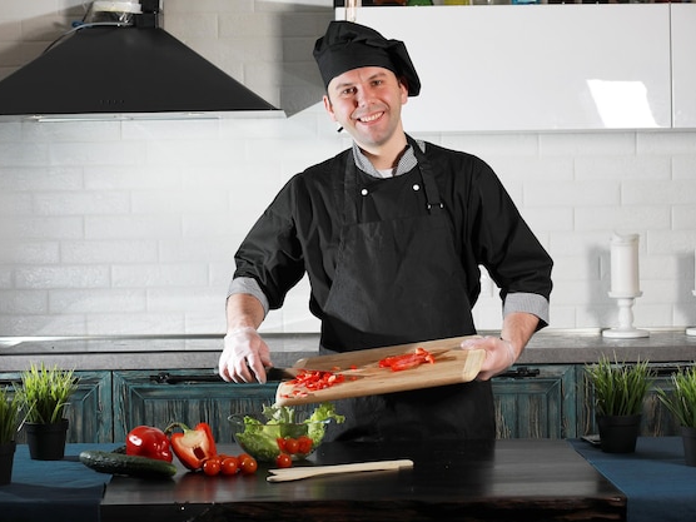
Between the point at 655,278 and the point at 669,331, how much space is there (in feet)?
0.76

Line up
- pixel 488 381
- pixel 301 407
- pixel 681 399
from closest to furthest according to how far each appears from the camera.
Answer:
pixel 681 399 → pixel 488 381 → pixel 301 407

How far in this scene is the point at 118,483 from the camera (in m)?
2.74

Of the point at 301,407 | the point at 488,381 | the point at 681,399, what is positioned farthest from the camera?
the point at 301,407

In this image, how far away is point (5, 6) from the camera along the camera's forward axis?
17.4 ft

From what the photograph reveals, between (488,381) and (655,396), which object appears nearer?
(488,381)

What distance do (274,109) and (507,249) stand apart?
1.68m

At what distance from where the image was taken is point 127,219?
17.5 ft

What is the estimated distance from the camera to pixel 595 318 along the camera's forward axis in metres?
5.34

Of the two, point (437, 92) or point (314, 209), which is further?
point (437, 92)

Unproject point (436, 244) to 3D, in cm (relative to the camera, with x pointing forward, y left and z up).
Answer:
(347, -25, 5)

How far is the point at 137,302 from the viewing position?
535cm

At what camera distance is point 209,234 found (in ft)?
17.5

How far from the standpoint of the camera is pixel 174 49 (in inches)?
193

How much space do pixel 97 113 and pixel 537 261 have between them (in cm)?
200

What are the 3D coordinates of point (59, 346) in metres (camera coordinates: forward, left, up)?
(5.07, 1.18, -0.35)

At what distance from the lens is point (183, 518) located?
8.18 ft

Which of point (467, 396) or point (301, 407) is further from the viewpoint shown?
point (301, 407)

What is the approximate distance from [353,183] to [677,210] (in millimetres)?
2265

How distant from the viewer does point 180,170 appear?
532 cm

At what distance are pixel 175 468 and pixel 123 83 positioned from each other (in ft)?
7.73

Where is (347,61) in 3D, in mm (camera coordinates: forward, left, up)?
(3422, 2, 549)

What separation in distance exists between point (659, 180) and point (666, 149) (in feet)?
0.45
